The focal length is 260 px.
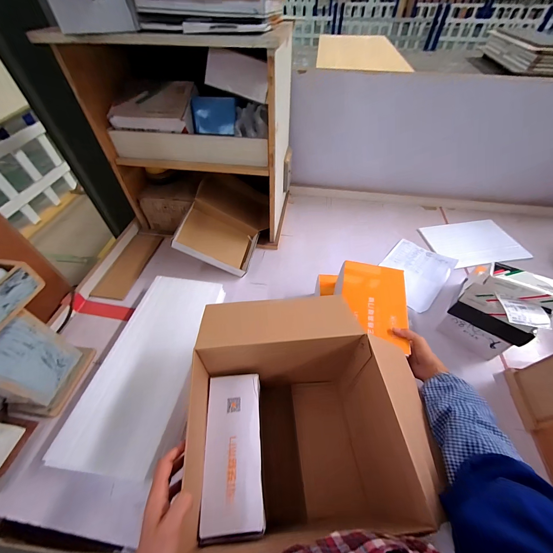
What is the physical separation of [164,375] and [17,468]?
0.336 metres

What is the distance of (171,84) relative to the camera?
2.530ft

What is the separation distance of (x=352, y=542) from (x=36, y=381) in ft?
2.286

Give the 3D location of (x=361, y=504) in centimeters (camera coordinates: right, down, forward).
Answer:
(16.9, 45.3, 50.7)

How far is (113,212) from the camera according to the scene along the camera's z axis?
39.68 inches

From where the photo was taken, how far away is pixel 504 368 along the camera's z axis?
699mm

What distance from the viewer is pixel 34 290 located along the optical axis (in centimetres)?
45.8

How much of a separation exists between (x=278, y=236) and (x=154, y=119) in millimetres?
536

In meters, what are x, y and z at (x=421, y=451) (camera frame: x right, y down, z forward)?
(0.207, 0.251, 0.365)

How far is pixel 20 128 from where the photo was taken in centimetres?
191.0

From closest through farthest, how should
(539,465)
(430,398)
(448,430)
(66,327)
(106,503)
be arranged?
(448,430) → (430,398) → (106,503) → (539,465) → (66,327)

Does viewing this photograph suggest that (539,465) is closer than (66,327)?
Yes

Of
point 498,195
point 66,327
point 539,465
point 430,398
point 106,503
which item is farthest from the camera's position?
point 498,195

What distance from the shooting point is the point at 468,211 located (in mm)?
1147

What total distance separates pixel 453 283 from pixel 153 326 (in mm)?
963

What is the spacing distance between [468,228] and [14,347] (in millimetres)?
1437

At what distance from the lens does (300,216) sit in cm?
106.7

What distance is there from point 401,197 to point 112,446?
1.347m

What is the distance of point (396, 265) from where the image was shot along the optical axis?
3.066 ft

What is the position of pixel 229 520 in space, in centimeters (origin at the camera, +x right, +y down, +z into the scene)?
(-7.0, 36.3, 38.1)

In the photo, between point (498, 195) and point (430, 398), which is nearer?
point (430, 398)

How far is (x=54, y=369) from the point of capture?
2.025ft
